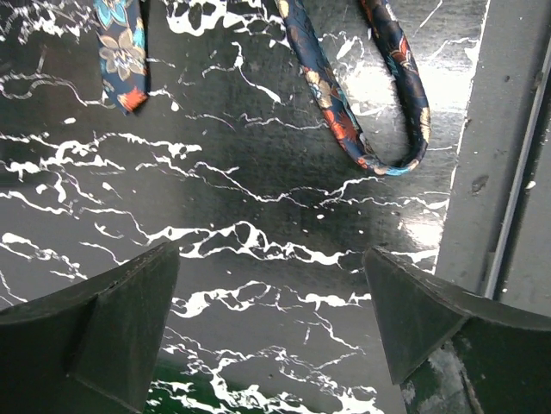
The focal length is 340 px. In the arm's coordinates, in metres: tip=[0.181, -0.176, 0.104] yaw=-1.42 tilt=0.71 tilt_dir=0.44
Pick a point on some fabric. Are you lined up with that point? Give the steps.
Fabric: pixel (121, 36)
Where the gripper would land if lowered straight down: (305, 213)
Offset right in the image ≈ -0.132 m
Offset up in the image ≈ 0.122 m
Image right, in the arm's axes = (cos(yaw), sin(yaw)) = (cos(-1.42), sin(-1.42)) = (0.150, -0.989)
Image up, in the arm's axes = (-sin(yaw), cos(yaw)) = (0.989, 0.150)
Move = offset right · image right + offset up · image up = -0.132 · (0.150, -0.989) + 0.122 · (0.989, 0.150) = (0.101, 0.149) m
Goal = tip + move = (0.181, -0.176) + (0.101, 0.149) = (0.282, -0.027) m
Length of the move = √(0.101² + 0.149²) = 0.180 m
Lined up (within 0.02 m)? 0.180 ≥ 0.02, so no
